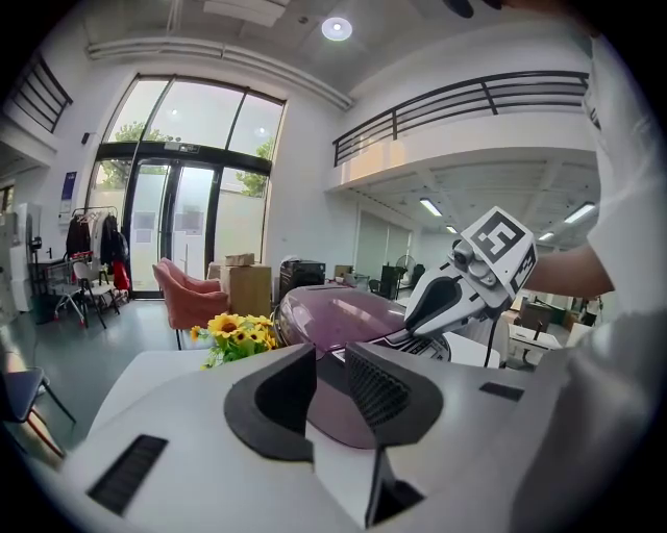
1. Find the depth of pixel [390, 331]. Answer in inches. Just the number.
8.1
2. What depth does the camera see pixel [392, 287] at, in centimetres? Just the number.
465.0
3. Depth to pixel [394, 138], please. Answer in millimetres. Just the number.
2048
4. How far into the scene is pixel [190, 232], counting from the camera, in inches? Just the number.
85.8
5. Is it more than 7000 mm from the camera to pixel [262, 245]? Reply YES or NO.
NO
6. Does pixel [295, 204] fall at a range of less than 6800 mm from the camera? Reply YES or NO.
YES
